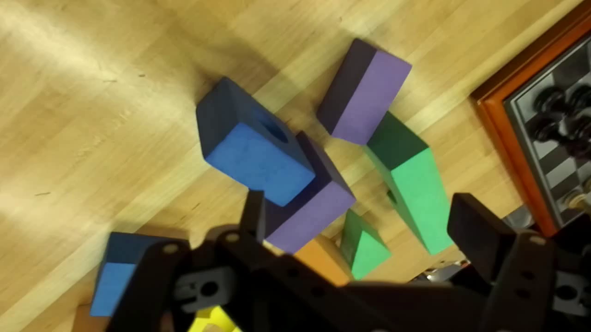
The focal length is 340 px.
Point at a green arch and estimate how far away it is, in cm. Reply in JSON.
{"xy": [418, 189], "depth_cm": 29.0}
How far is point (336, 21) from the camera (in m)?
0.266
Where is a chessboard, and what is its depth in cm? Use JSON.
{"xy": [512, 147], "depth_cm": 40.1}
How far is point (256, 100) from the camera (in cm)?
28.3
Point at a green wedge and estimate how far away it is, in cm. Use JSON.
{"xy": [365, 248], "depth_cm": 40.2}
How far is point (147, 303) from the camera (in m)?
0.083
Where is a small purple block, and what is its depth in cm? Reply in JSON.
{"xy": [369, 96], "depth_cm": 27.0}
